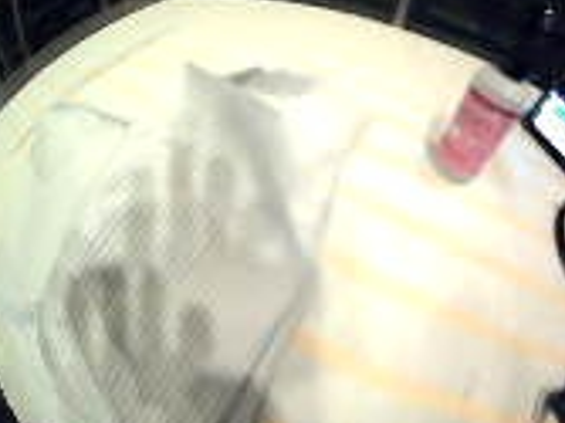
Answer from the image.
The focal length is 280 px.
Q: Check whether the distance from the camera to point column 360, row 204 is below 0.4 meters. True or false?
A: True.
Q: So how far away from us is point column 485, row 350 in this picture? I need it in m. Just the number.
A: 0.165
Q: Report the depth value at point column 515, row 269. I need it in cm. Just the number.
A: 19.9
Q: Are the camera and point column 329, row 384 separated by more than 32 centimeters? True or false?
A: False.
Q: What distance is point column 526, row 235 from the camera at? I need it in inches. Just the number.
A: 8.5
